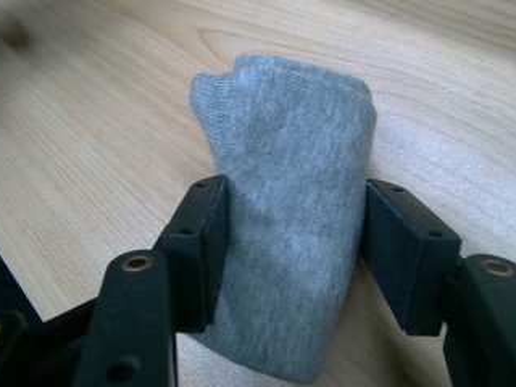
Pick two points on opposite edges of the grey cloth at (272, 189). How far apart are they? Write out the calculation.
Actual size ≈ 7.6 cm
Endpoints: (251, 366), (288, 60)
Size in pixels = √((288 − 251)² + (366 − 60)²) = 308 px
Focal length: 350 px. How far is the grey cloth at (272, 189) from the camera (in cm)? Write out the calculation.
Distance = focal length × actual size / size in pixels = 350 × 7.6 / 308 = 8.6 cm
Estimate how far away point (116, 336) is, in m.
0.05
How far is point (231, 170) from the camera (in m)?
0.09
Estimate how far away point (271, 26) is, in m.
0.16
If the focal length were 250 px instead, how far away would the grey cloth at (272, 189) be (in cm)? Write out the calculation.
Distance = focal length × actual size / size in pixels = 250 × 7.6 / 308 = 6.2 cm
